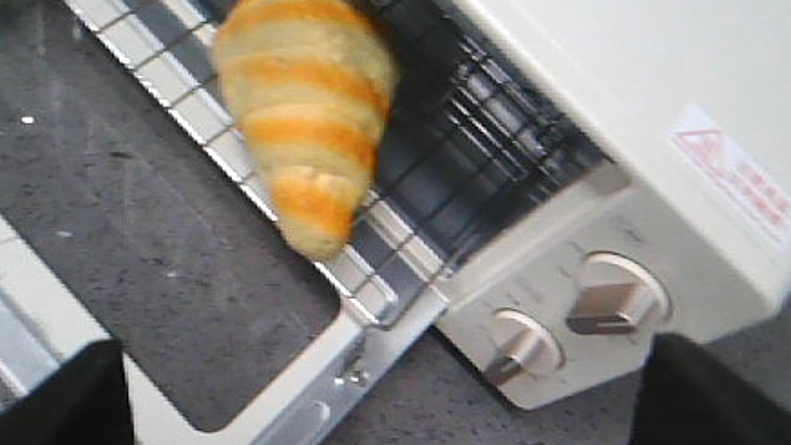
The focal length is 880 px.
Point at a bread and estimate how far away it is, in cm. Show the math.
Position in the image: (304, 62)
Opposite edges: (240, 128), (393, 62)
Apparent size = sqrt((393 - 240)**2 + (128 - 62)**2) = 167 px
Physical size ~ 7.1 cm
Distance = focal length * physical size / apparent size = 880 * 7.1 / 167 = 37.4 cm
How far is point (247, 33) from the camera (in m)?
0.372
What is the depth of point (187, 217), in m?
0.441
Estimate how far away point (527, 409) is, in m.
0.471
